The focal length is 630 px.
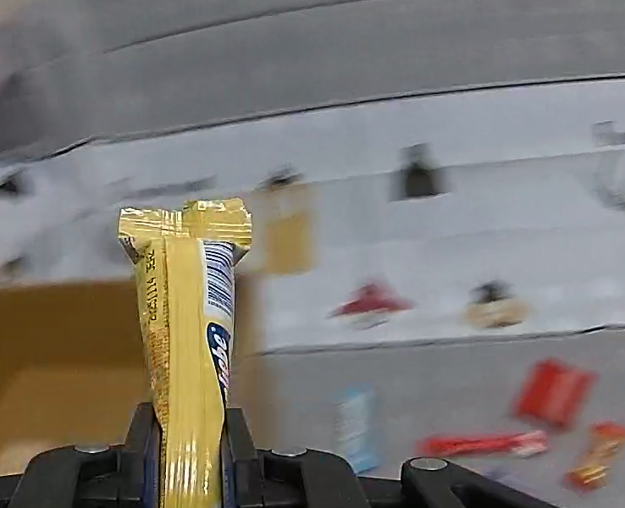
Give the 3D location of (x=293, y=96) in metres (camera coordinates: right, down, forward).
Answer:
(-0.020, -0.193, 0.761)

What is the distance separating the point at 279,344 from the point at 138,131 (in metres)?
0.34

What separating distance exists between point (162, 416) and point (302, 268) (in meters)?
0.63

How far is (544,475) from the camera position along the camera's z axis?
0.46 metres

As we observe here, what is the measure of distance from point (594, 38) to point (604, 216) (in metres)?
0.22

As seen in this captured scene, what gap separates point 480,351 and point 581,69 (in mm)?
370

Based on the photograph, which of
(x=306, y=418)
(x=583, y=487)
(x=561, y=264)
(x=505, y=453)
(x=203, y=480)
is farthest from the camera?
(x=561, y=264)

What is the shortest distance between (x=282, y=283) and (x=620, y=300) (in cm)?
39.0

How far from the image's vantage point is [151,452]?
10.9 cm

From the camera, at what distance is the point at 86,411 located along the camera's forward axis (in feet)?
1.82

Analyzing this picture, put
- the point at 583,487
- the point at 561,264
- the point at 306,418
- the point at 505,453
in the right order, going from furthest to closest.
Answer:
1. the point at 561,264
2. the point at 306,418
3. the point at 505,453
4. the point at 583,487

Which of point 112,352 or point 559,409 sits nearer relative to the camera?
point 559,409

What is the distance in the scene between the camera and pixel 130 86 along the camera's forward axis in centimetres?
78.8

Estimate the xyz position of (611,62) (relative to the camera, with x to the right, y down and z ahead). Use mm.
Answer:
(378, -232, 698)

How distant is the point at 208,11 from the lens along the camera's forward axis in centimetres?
76.2

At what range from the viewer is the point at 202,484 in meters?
0.11

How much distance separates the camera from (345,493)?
8.5 cm

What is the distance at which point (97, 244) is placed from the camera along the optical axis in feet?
2.60

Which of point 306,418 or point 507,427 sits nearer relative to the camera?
point 507,427

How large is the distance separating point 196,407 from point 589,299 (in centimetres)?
61.5

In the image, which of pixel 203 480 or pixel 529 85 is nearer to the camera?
pixel 203 480

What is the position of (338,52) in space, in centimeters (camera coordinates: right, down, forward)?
(3.7, -24.4, 74.7)

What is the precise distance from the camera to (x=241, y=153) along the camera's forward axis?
77.7 cm
